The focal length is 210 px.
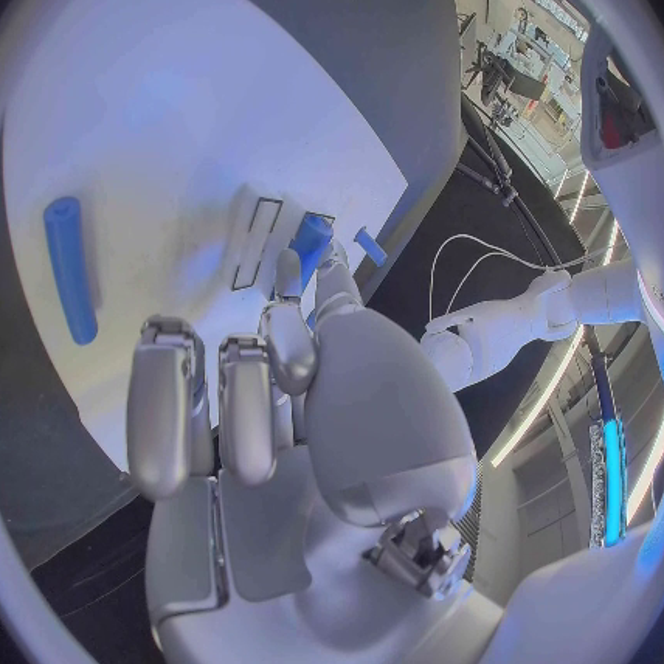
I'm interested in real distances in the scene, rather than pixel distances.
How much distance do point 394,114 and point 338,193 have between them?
8.5 cm

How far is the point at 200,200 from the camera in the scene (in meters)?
0.08

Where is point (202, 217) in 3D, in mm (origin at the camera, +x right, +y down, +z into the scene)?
(-65, -46, 87)

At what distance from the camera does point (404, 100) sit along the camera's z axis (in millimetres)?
141

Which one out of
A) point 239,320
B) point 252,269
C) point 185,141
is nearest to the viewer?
point 185,141

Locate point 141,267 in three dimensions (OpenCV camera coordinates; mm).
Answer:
(-91, -24, 73)

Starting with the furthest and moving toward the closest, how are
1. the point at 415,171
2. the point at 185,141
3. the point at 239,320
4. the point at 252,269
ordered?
the point at 415,171 > the point at 239,320 > the point at 252,269 > the point at 185,141

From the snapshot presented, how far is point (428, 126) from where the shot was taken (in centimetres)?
21.1

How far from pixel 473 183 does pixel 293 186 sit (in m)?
0.73

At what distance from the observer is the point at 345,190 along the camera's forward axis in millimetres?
171

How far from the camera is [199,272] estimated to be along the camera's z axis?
0.349 feet

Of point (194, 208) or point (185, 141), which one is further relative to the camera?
point (194, 208)

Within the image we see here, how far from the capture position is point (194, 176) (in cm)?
7.0

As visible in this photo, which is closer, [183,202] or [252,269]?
[183,202]

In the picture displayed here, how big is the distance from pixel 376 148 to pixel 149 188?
183mm

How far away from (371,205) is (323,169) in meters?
0.12

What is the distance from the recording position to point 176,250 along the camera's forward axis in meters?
0.09

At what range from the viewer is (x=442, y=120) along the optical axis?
0.23 meters

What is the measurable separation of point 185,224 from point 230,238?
0.03 metres

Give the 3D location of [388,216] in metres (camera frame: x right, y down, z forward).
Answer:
(0.092, -0.149, 0.310)

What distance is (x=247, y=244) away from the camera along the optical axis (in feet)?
0.37

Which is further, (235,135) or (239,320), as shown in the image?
(239,320)

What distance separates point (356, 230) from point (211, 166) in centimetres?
19.4
